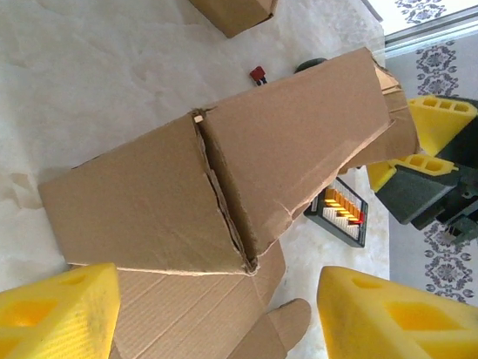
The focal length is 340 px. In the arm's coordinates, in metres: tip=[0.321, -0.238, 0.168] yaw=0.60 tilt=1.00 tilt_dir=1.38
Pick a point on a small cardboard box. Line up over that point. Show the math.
Small cardboard box: at (176, 319)
Where the gripper would land: (22, 247)
Gap right in the picture ≈ 0.114 m
Gap up in the picture ≈ -0.060 m
Picture right, in the arm's axes = (cos(yaw), sin(yaw)) = (cos(0.60), sin(0.60)) = (0.825, 0.565)
Picture up, in the arm's axes = (-sin(yaw), cos(yaw)) = (-0.565, 0.825)
Move = gap right * picture right + gap up * picture up = 0.114 * (0.825, 0.565) + (-0.060) * (-0.565, 0.825) = (0.128, 0.015) m
New position = tip + move = (0.321, -0.238) + (0.128, 0.015) = (0.449, -0.223) m
Distance to move = sqrt(0.128^2 + 0.015^2) = 0.129 m
Lined up to begin with (within 0.02 m)? 0.129 >= 0.02, so no
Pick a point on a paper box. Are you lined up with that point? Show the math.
Paper box: at (196, 197)
Where the gripper would land: (22, 247)
Gap right in the picture ≈ 0.007 m
Gap up in the picture ≈ 0.024 m
Picture right, in the arm's axes = (cos(yaw), sin(yaw)) = (cos(0.60), sin(0.60)) = (0.825, 0.565)
Picture up, in the arm's axes = (-sin(yaw), cos(yaw)) = (-0.565, 0.825)
Move = gap right * picture right + gap up * picture up = 0.007 * (0.825, 0.565) + 0.024 * (-0.565, 0.825) = (-0.008, 0.024) m
New position = tip + move = (0.321, -0.238) + (-0.008, 0.024) = (0.313, -0.214) m
Distance to move = sqrt((-0.008)^2 + 0.024^2) = 0.025 m
Lined up (within 0.02 m)? 0.025 >= 0.02, so no
